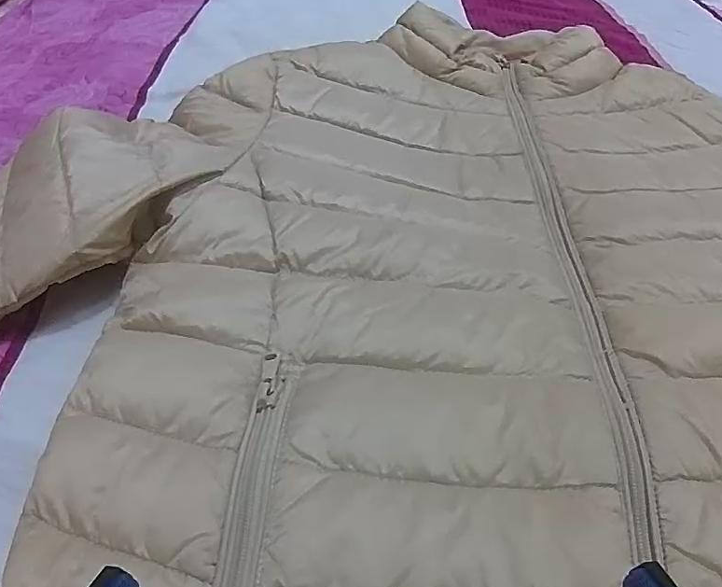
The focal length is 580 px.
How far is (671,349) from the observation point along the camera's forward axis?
0.22 meters

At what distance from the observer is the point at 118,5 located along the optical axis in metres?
0.65

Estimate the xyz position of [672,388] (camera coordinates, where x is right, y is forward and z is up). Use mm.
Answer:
(122, 201, -33)

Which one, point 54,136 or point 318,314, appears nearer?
point 318,314

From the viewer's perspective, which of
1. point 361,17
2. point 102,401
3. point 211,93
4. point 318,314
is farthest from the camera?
point 361,17

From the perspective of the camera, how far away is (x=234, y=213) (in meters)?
0.28

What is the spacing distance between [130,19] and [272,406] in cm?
58.6

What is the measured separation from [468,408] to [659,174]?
0.22m

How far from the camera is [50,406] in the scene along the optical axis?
0.744ft

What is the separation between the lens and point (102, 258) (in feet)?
0.84

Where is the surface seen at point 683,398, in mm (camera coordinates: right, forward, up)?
(125, 197, -36)

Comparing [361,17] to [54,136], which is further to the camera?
[361,17]

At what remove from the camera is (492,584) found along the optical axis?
0.15m

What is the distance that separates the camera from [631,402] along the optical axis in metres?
0.20

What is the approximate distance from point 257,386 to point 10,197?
0.701 ft

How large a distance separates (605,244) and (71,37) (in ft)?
2.02

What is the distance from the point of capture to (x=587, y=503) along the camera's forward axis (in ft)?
0.54

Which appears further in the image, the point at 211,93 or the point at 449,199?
the point at 211,93

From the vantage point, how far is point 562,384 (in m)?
0.21

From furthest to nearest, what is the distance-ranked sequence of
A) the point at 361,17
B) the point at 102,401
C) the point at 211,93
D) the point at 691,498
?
the point at 361,17, the point at 211,93, the point at 102,401, the point at 691,498

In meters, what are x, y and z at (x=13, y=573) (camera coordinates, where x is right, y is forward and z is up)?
(-0.117, 0.149, -0.086)

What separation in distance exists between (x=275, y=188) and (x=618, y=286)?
0.576 ft

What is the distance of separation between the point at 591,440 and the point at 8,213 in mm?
316
